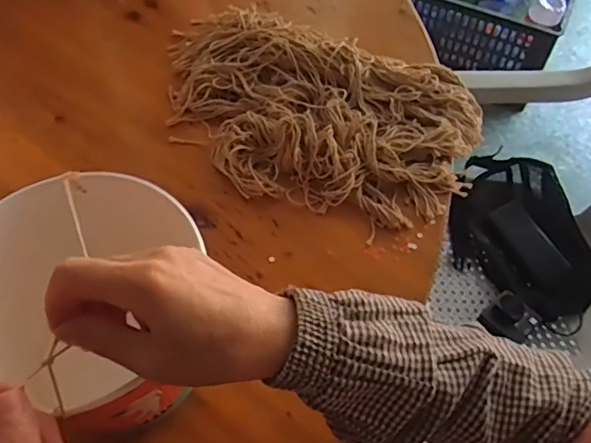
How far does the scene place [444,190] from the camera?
551 millimetres

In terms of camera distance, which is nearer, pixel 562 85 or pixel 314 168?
pixel 314 168

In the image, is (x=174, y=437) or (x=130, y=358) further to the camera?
(x=174, y=437)

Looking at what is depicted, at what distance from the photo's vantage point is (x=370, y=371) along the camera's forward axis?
294mm

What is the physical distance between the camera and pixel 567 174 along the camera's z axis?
1.571m

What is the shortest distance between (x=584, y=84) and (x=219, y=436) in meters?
0.779

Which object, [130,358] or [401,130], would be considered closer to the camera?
[130,358]

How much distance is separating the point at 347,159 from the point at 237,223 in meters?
0.125

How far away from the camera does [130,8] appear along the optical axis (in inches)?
27.52

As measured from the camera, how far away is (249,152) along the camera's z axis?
56.0 cm

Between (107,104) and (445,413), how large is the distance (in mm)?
484

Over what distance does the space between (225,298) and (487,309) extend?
678 millimetres

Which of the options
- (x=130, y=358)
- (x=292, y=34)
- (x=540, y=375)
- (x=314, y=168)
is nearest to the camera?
(x=130, y=358)

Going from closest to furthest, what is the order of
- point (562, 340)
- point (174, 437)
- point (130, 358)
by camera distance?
point (130, 358) < point (174, 437) < point (562, 340)

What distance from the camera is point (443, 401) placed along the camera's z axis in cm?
30.6

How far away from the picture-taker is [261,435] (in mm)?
423

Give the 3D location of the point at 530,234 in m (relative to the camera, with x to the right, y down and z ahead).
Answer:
(0.412, 0.023, 0.945)

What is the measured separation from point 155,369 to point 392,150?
348 millimetres

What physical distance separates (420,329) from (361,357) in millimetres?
49

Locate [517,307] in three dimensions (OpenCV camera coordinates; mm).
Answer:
(348, 134, 845)

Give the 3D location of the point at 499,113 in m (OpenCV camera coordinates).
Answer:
(0.613, -0.326, 1.628)

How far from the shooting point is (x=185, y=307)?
0.884ft

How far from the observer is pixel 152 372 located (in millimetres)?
283
